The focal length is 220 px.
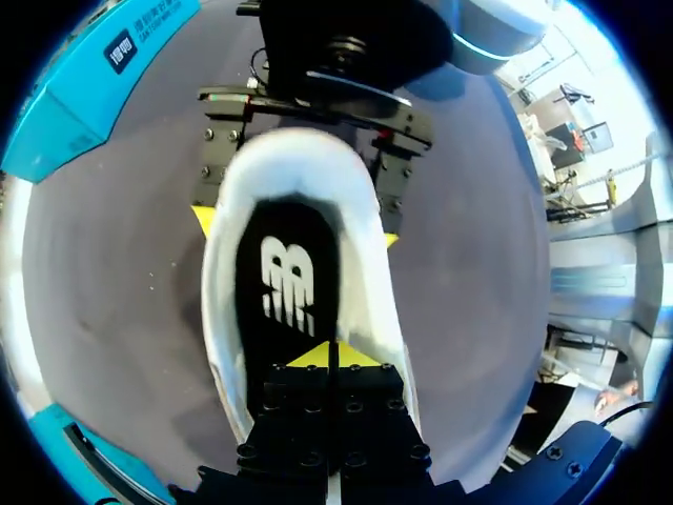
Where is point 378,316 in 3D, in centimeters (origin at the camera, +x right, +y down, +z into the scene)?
(1.9, 2.6, 9.4)

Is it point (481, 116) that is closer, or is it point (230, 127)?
point (230, 127)

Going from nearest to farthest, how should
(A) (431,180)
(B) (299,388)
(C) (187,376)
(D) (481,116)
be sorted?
(B) (299,388) → (C) (187,376) → (A) (431,180) → (D) (481,116)

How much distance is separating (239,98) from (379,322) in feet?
0.43

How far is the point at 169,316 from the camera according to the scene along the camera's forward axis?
14.3 cm

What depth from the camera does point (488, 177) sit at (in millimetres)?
215

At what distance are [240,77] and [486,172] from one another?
305 millimetres

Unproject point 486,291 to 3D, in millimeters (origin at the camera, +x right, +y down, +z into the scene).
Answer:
(168, 38, 204)

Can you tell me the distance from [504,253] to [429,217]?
0.12 metres

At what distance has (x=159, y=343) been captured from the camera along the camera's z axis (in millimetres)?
138

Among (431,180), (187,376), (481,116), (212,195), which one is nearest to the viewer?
(212,195)

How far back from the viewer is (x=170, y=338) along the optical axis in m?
0.14

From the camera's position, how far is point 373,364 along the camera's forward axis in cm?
9.0

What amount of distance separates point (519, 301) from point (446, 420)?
0.596 ft

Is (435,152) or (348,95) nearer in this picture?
(348,95)

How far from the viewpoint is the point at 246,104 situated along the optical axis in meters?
0.09

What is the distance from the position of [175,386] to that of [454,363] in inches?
10.95

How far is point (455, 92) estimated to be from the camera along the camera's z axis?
21.8 centimetres

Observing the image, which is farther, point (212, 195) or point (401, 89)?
point (401, 89)

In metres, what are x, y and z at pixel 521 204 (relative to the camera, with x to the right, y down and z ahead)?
(0.267, -0.076, 0.229)

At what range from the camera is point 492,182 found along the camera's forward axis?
0.22 metres

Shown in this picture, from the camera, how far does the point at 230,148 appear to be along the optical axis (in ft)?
0.31
